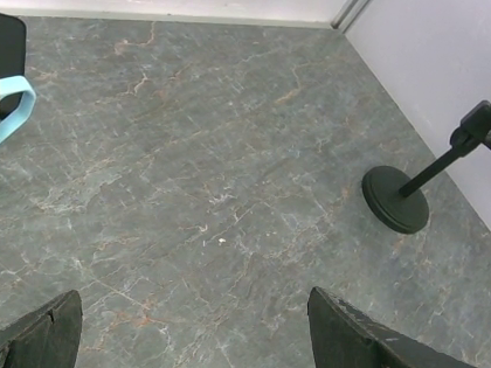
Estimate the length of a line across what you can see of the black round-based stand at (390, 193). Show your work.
True size ≈ 10.9 cm
Edges: (371, 170), (420, 230)
Apparent size = √((420 - 371)² + (230 - 170)²) = 77 px
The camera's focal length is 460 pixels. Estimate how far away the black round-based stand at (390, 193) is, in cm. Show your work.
Distance from the camera = focal length · true size / apparent size = 460 · 10.9 / 77 = 65.1 cm
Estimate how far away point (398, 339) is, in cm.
10.0
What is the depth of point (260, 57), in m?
0.716
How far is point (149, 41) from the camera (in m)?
0.624
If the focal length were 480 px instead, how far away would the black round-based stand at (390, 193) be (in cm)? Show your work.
Distance from the camera = focal length · true size / apparent size = 480 · 10.9 / 77 = 67.9 cm
